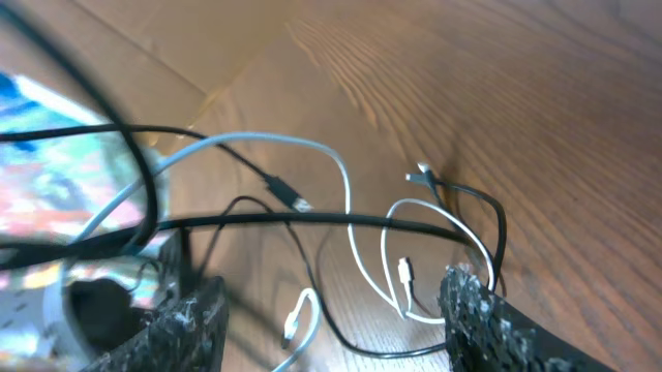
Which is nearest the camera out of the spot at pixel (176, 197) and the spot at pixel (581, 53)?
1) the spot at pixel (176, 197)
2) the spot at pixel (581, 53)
2
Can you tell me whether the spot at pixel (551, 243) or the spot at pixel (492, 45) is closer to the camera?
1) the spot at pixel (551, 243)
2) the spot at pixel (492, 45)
1
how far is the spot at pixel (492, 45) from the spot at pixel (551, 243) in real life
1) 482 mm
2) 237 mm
2
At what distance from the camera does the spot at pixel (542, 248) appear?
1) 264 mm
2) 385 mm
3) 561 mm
1
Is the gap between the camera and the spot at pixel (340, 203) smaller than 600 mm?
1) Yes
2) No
1
